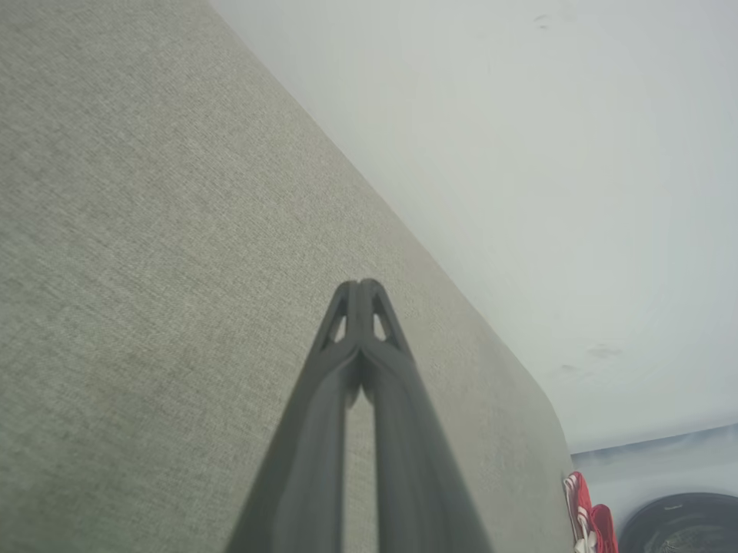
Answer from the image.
Pixel (158, 412) is how far from the camera? Tell me briefly.
Depth: 0.158 metres.
What depth does the camera see the white washing machine seen at (734, 491) at? Tell me briefly.
Around 0.915 metres.
Identify whichever of pixel (540, 30) and pixel (281, 382) lies farther from the camera. Answer in a sentence.
I think pixel (540, 30).
Pixel (63, 365) is how far from the camera? Answer in a sentence.
The camera is 0.138 metres from pixel (63, 365).
Quick one: depth of pixel (155, 515)? Tell me briefly.
Estimated at 0.146 metres.
Estimate how far from the lens pixel (66, 329) is. Tell me briefly.
Maybe 0.143 metres.
So how far away from us is pixel (248, 236) in this picture? Answer in a sentence.
Pixel (248, 236) sits about 0.235 metres away.
